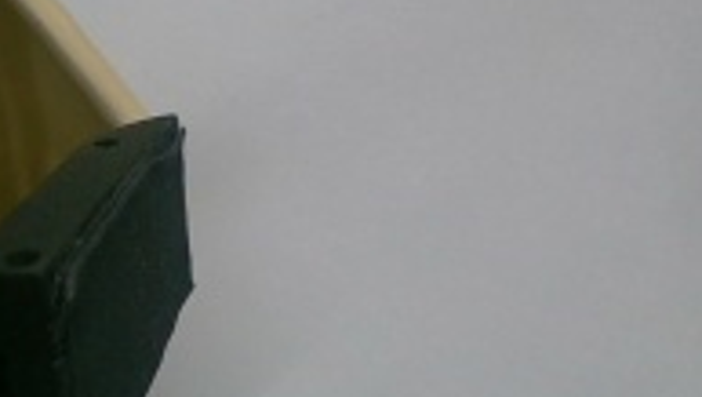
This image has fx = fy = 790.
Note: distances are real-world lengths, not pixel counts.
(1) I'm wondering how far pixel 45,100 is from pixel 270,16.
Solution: 164 mm
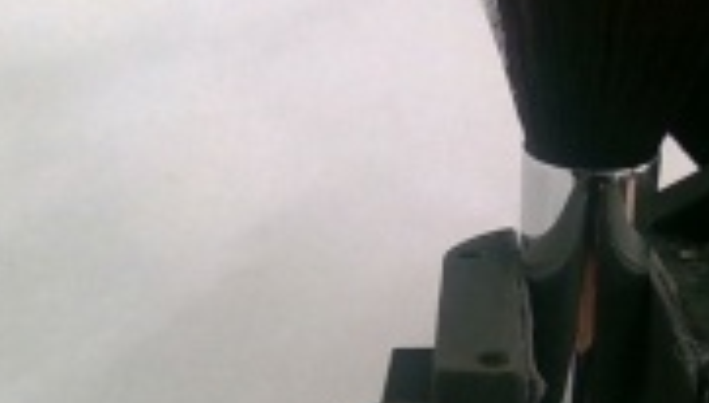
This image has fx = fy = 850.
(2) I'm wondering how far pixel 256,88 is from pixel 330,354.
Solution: 97 mm
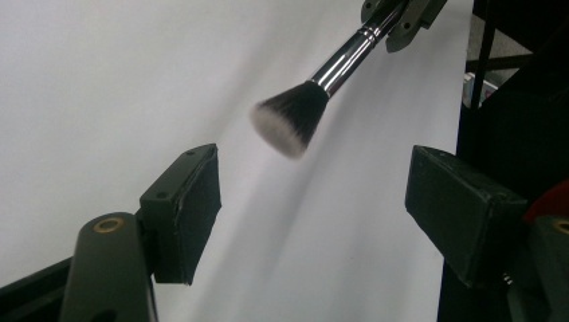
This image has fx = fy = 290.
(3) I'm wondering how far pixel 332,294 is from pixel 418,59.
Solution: 225 mm
